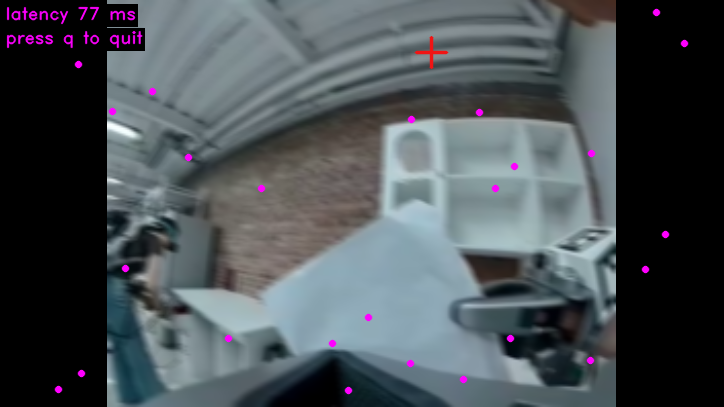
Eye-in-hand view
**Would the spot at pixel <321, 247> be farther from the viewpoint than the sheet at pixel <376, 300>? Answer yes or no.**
yes

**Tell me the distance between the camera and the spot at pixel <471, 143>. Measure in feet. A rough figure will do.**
4

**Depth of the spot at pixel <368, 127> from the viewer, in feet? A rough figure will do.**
5

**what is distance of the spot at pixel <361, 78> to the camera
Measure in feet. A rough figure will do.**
5

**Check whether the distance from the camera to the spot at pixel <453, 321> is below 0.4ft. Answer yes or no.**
no

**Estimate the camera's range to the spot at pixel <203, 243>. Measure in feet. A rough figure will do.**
6

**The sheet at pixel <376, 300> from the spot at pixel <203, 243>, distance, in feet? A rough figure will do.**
8

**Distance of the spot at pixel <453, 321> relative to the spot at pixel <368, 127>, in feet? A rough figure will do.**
5

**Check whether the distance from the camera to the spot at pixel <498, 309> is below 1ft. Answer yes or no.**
yes

